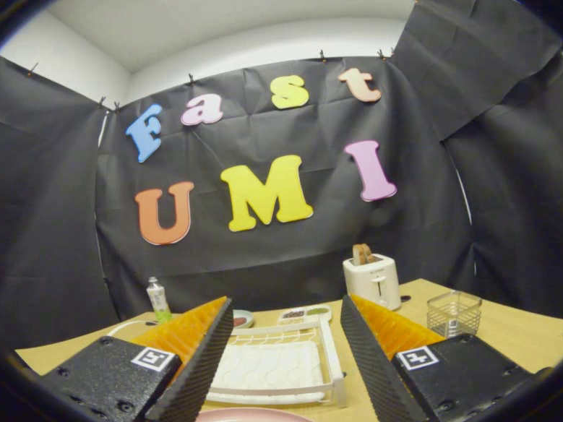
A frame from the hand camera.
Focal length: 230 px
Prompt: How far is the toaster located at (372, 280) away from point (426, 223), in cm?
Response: It comes to 53.2 cm.

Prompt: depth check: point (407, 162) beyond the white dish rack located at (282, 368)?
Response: Yes

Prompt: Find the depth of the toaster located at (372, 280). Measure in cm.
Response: Roughly 53.1 cm from the viewpoint.

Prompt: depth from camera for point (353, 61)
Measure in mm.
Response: Estimated at 1011 mm.

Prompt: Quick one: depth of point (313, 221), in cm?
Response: Around 90.0 cm.

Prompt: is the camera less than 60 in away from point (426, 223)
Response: Yes

